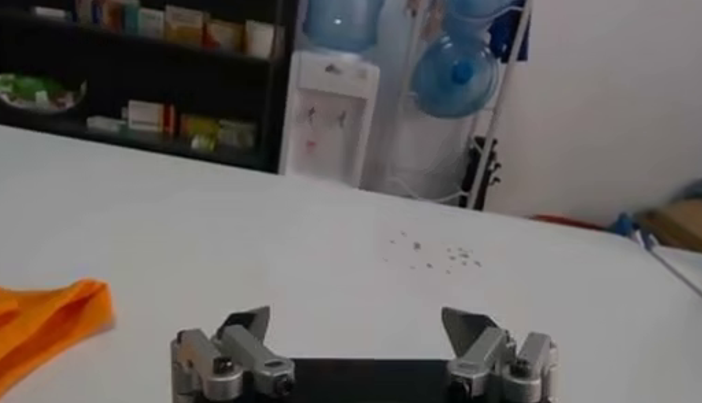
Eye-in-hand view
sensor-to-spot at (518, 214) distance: 209 cm.
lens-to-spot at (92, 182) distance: 53 cm.
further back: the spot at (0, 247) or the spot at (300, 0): The spot at (300, 0).
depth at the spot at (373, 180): 203 cm.
